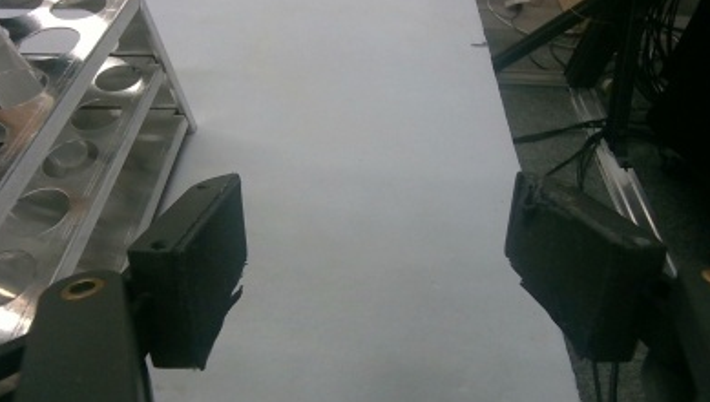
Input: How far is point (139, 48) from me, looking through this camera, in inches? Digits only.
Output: 6.8
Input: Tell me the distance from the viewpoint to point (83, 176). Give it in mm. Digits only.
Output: 136
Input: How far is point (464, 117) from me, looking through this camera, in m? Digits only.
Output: 0.221
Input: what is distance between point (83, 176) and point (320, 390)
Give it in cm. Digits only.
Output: 11.2
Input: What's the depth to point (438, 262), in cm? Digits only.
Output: 16.9
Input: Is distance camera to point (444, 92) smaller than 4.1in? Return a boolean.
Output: false
